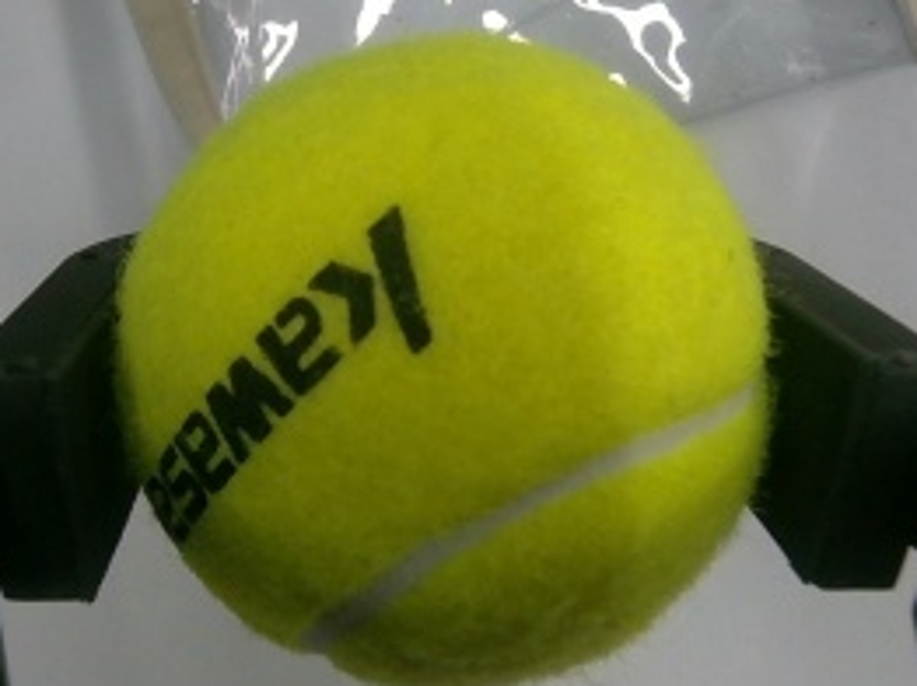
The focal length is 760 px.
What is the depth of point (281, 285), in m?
0.067
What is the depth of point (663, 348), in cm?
6.3
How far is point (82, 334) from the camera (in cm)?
7.8
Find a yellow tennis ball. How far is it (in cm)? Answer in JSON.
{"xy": [442, 365], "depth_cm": 6.2}
